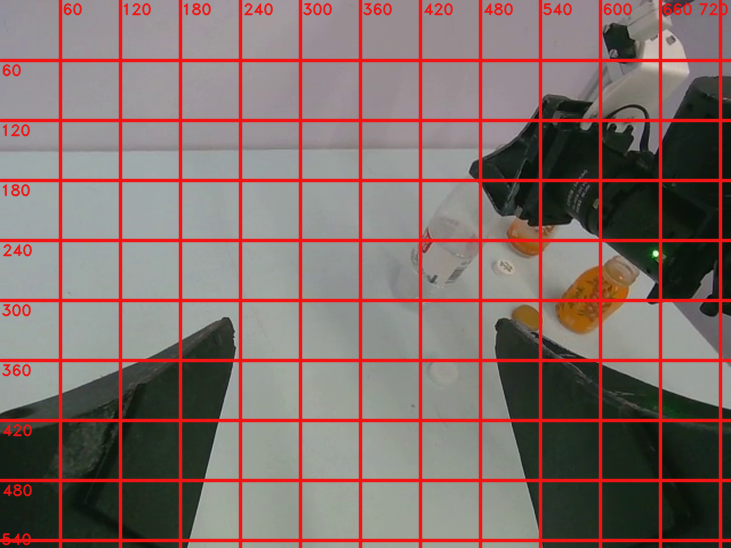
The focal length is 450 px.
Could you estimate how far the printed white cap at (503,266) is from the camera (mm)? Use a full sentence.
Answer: The distance between the lens and the printed white cap at (503,266) is 665 mm.
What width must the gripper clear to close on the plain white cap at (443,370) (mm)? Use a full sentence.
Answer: Measured across, the plain white cap at (443,370) comes to 34 mm.
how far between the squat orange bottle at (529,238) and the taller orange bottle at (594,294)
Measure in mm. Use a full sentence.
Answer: As the crow flies, the squat orange bottle at (529,238) to the taller orange bottle at (594,294) is 136 mm.
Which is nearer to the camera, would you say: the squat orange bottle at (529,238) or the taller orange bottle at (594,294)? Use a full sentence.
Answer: Comparing the squat orange bottle at (529,238) and the taller orange bottle at (594,294), the smaller distance from the camera belongs to the taller orange bottle.
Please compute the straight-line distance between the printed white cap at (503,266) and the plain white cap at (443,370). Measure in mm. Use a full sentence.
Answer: A string stretched from the printed white cap at (503,266) to the plain white cap at (443,370) would measure 223 mm.
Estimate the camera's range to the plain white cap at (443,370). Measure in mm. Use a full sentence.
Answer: The photo places the plain white cap at (443,370) at a depth of 520 mm.
